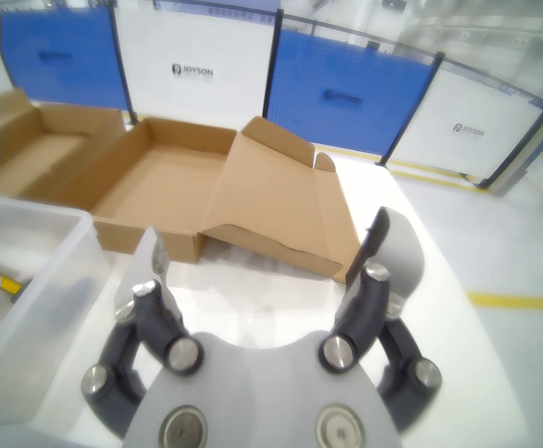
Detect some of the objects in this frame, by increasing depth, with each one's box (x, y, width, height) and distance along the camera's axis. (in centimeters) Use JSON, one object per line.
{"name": "open cardboard box", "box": [48, 118, 311, 164], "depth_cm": 35.8}
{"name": "white barrier panel", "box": [116, 8, 158, 121], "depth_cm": 189.1}
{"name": "blue barrier panel", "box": [268, 30, 163, 125], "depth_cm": 196.9}
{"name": "white barrier panel", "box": [392, 69, 150, 110], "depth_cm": 211.6}

